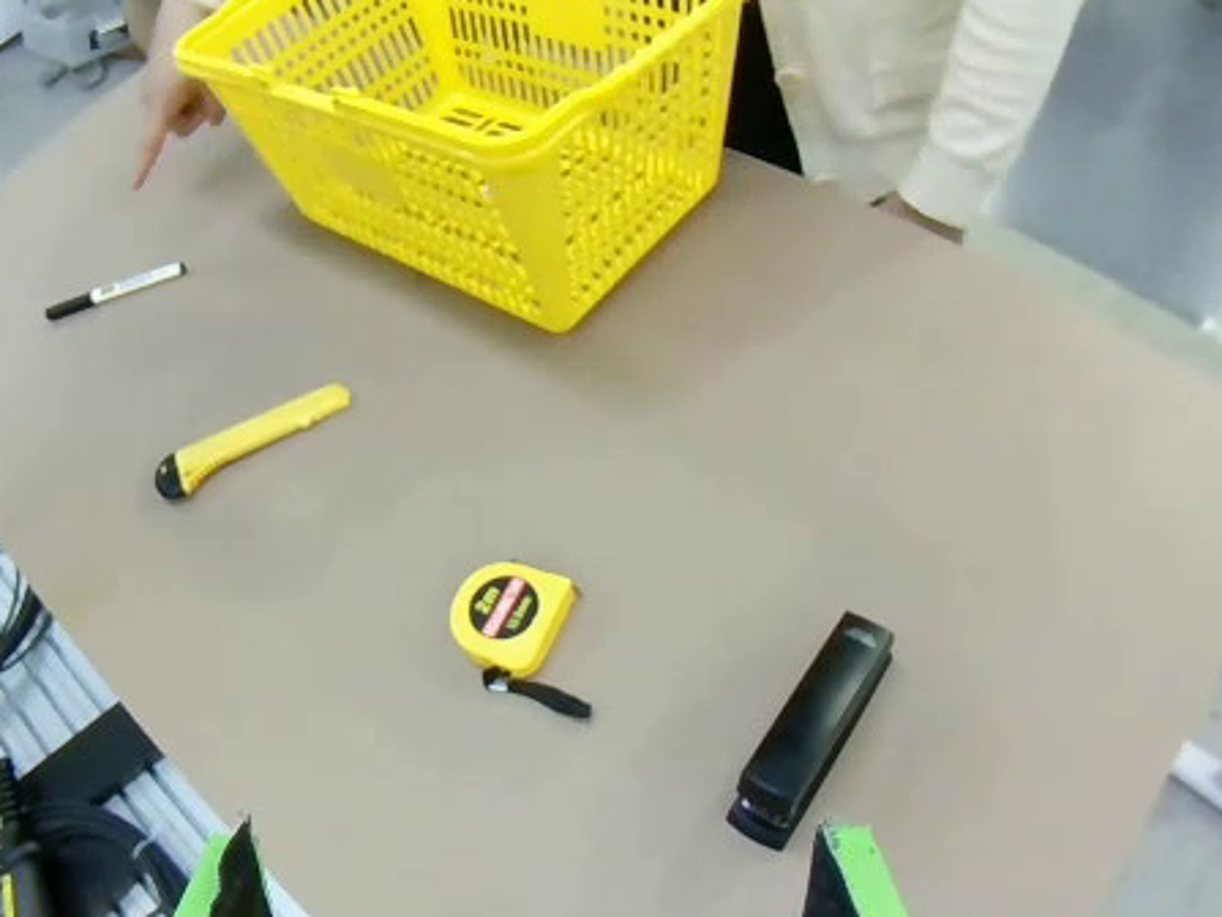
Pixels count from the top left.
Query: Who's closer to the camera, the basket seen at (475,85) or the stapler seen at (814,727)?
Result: The stapler
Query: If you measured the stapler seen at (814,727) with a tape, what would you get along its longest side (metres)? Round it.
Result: Around 0.12 metres
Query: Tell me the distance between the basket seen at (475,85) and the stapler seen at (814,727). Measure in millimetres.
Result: Around 622 millimetres
